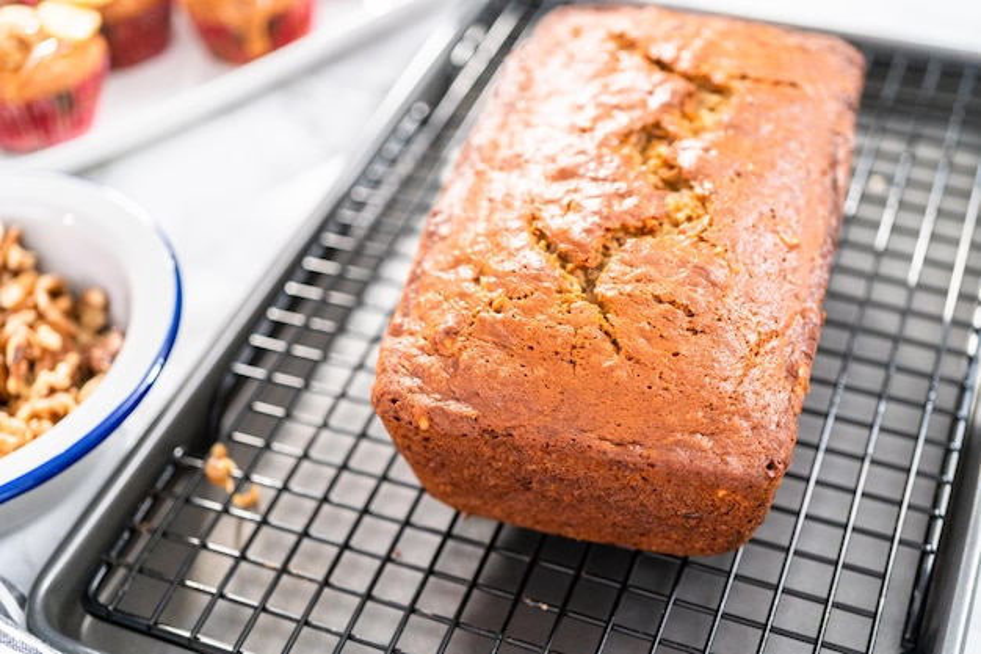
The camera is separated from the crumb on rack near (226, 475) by 50.4 centimetres.
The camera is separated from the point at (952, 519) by 46.7 centimetres.
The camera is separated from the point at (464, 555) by 48.6 centimetres.
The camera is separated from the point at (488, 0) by 64.9 centimetres.
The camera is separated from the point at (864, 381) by 52.4 centimetres.
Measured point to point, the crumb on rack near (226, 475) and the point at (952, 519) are 20.7 centimetres apart.
